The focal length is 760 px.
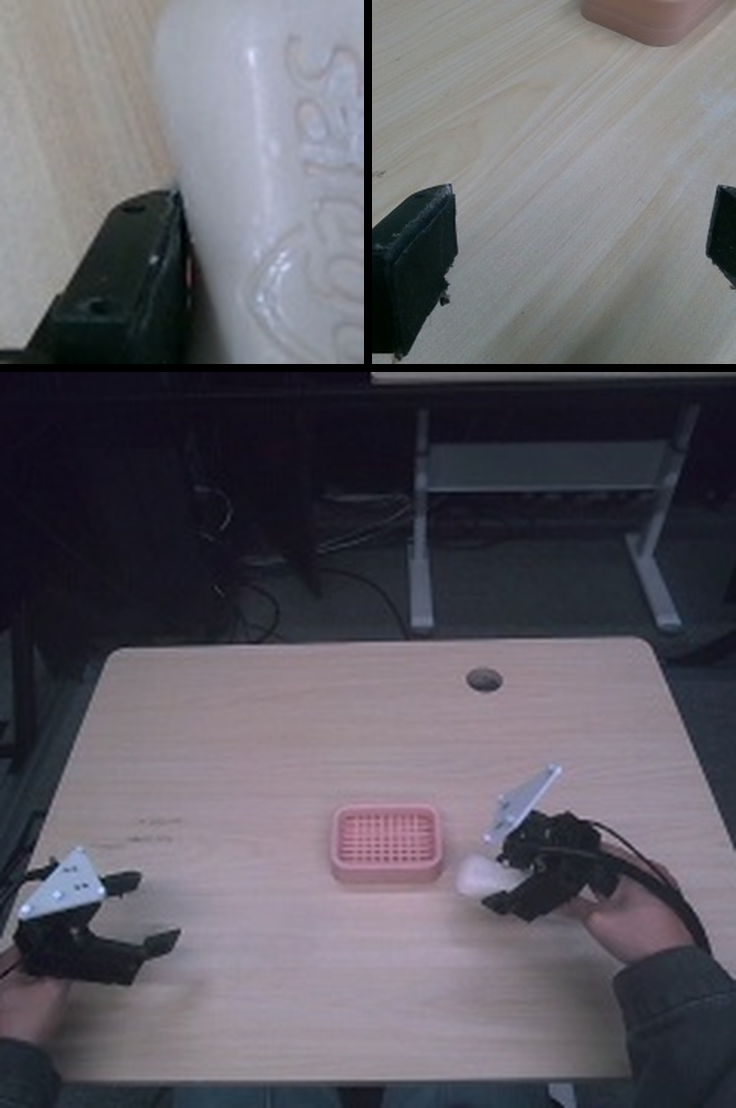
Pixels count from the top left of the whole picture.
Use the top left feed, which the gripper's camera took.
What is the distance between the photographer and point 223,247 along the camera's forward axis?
0.080 metres

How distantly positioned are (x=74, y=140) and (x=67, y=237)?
0.021 meters

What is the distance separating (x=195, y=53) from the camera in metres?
0.085

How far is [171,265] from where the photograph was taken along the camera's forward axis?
0.275ft

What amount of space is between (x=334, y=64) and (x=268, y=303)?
0.086ft

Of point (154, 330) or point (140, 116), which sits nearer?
point (154, 330)

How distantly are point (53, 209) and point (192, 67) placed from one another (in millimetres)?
83

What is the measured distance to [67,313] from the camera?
0.071 meters

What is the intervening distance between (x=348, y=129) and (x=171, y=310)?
2.7 cm

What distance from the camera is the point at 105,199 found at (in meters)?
0.161

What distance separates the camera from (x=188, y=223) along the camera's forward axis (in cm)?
8.7

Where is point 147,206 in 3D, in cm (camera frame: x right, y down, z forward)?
(-0.4, 0.3, 9.3)

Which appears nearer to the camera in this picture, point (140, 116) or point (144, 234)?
point (144, 234)

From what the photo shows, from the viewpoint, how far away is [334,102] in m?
0.079

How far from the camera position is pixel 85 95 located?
0.540 feet

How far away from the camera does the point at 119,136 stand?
163 millimetres

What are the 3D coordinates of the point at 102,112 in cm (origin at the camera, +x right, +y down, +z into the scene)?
(-1.6, -1.5, 16.4)

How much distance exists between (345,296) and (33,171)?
101 mm

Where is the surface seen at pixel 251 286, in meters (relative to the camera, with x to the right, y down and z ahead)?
(0.007, 0.011, 0.077)

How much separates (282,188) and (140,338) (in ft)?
0.070
